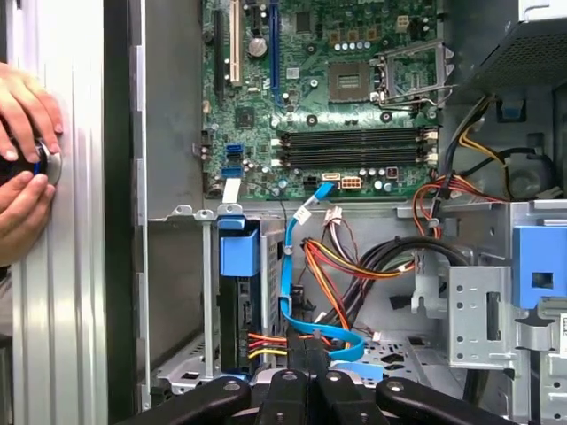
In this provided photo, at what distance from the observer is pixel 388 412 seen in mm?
104

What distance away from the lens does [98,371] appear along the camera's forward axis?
43.1 cm

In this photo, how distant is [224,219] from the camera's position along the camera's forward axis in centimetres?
23.4

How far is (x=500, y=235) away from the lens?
21.4 cm

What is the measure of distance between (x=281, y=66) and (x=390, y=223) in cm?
20.2

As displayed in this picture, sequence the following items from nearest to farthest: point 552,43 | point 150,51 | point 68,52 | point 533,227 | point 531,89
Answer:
1. point 533,227
2. point 552,43
3. point 150,51
4. point 531,89
5. point 68,52

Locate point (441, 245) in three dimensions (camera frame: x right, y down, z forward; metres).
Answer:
(0.127, 0.023, 0.280)

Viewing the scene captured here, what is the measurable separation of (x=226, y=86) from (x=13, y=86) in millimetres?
249

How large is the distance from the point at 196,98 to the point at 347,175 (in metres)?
0.18

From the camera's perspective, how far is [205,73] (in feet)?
1.26

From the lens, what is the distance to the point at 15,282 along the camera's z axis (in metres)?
0.45

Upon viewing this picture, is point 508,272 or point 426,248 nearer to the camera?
point 508,272

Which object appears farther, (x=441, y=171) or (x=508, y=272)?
(x=441, y=171)

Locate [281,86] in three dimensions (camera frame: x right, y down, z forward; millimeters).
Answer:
(-3, -139, 371)

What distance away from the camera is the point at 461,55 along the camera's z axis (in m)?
0.30

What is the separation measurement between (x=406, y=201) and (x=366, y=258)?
0.08m

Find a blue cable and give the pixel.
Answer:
(289, 284)

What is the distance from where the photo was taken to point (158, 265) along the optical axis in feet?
0.96

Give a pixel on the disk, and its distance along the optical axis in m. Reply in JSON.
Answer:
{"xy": [237, 309], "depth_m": 0.238}
